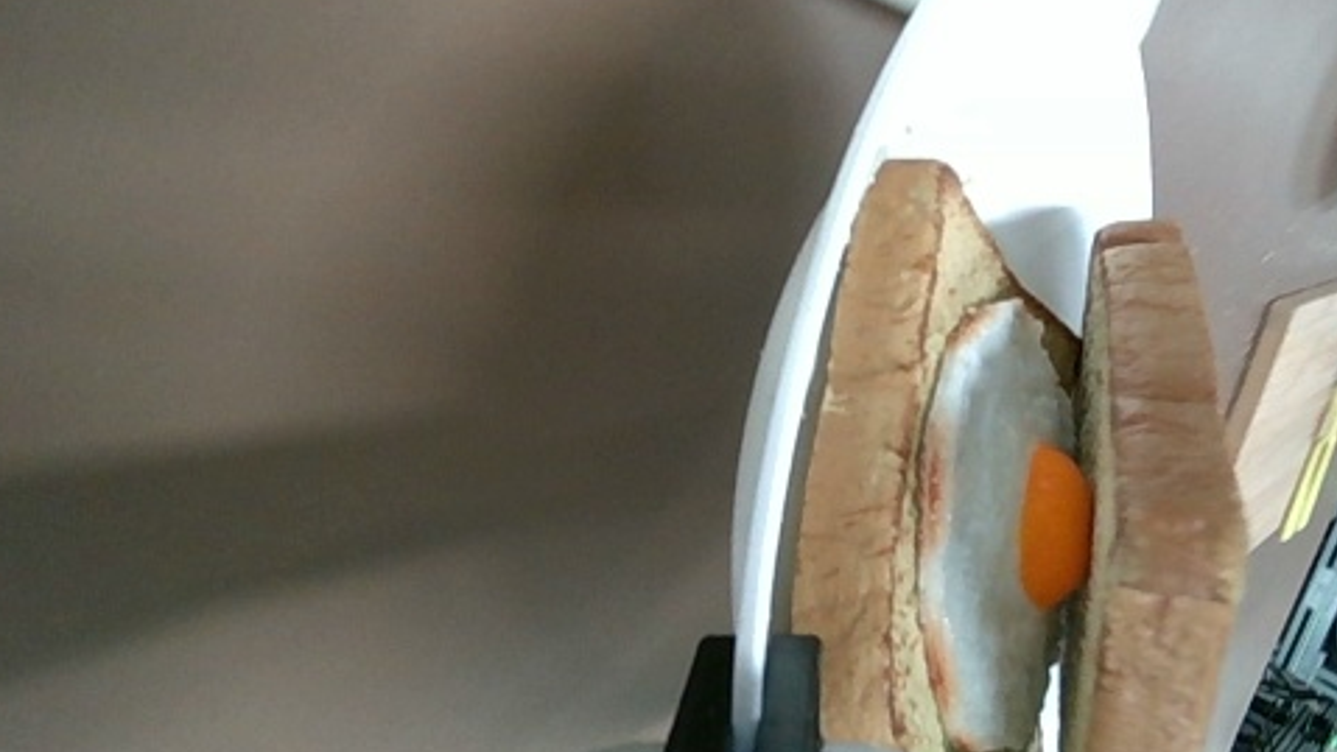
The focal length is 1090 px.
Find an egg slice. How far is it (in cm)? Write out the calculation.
Location: (997, 401)
Edge pixels: (990, 751), (1000, 303)
Apparent size = sqrt((1000 - 990)^2 + (751 - 303)^2) = 448 px
Actual size ≈ 7.7 cm
Distance = focal length * actual size / apparent size = 1090 * 7.7 / 448 = 18.7 cm
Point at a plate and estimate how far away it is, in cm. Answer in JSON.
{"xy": [1011, 82], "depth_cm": 22.3}
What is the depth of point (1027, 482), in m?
0.190
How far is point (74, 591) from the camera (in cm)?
18.4
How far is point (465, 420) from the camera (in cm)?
23.6
